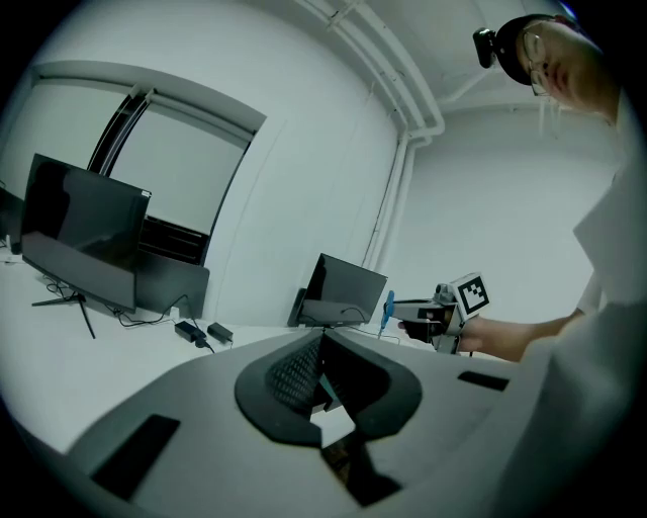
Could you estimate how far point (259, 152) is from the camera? 0.615 m
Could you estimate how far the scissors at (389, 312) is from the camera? 0.262 m
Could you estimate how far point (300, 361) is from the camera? 0.077 m
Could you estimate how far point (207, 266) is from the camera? 0.583 m
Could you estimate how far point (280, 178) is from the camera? 0.728 m
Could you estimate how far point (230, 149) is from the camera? 0.682 m
